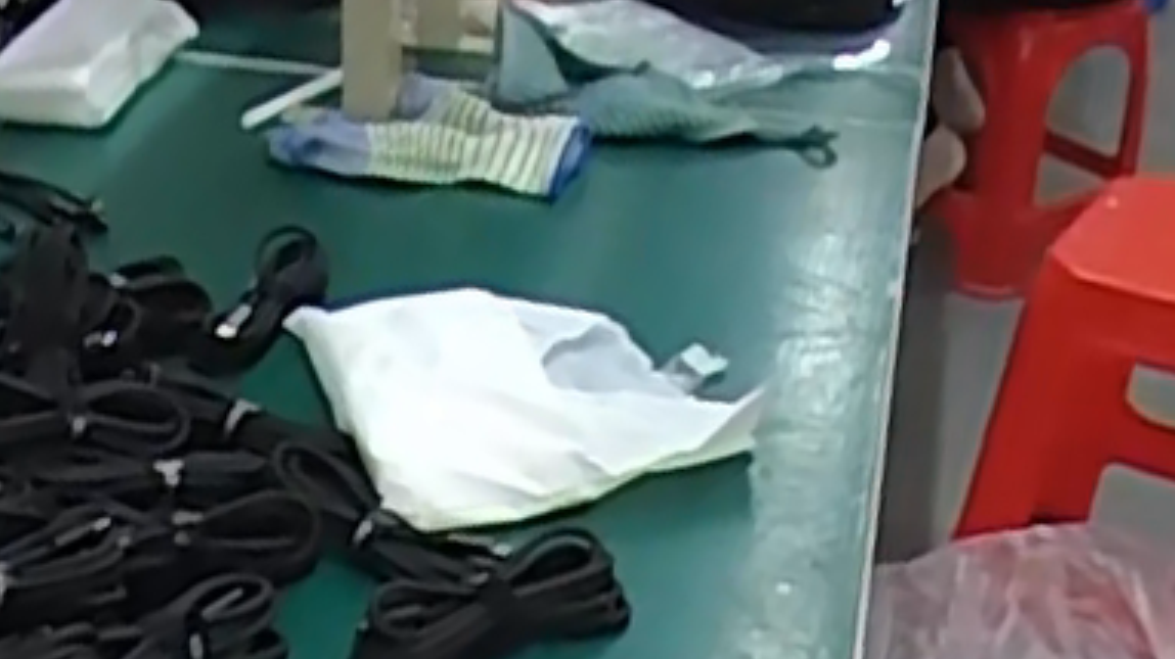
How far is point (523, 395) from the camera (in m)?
0.773
